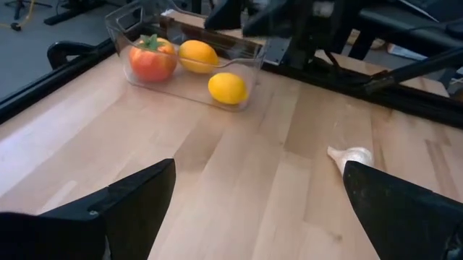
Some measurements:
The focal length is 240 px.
**Question:** If the gripper pulled the tomato at (152, 59) sideways toward itself, which way would the tomato at (152, 59) slide, left or right, from the camera's view?
**Answer:** Right.

**Question:** Of the tomato at (152, 59) and the lemon, how many sit further left in the photo than the lemon: none or one?
**Answer:** One.

